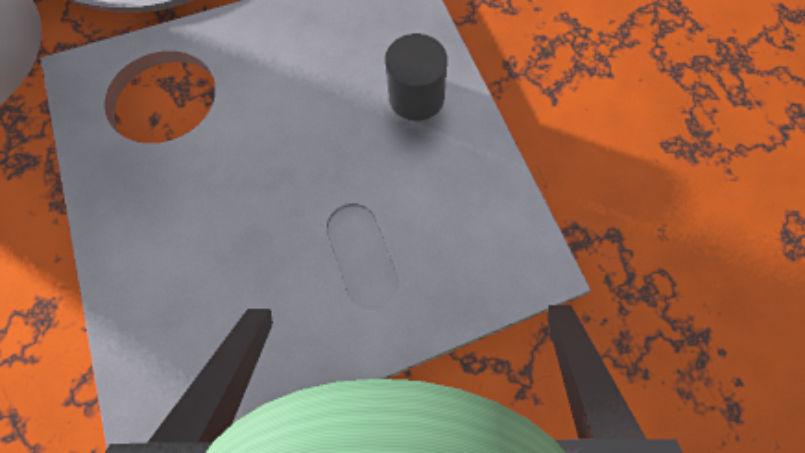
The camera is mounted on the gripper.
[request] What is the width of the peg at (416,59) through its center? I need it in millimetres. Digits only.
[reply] 27
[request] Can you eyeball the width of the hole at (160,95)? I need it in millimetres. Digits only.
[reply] 50
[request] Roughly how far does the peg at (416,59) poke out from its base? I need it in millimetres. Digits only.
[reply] 29
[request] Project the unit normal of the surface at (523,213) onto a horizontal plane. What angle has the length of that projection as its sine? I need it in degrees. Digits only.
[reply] 0
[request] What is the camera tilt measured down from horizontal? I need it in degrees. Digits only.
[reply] 71
